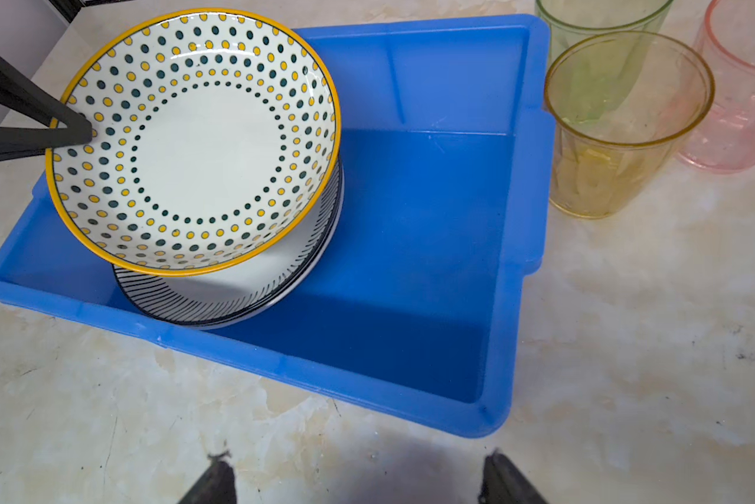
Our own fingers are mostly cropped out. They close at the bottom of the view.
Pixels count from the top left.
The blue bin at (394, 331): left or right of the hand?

right

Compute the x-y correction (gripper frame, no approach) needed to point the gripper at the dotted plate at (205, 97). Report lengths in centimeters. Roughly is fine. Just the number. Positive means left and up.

[+12, +5]

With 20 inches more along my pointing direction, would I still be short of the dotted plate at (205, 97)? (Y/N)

N

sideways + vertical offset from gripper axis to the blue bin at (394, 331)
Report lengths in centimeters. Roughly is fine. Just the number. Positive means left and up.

[-3, -9]

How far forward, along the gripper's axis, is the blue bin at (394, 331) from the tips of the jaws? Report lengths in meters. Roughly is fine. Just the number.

0.17

